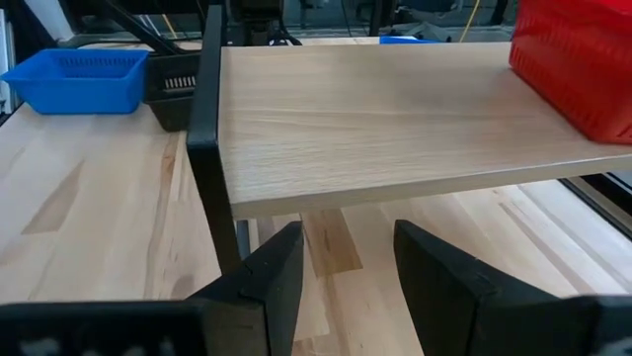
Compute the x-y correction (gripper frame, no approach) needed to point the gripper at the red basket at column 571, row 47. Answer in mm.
151mm to the right; 63mm up

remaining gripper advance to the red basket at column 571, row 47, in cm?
13.1cm

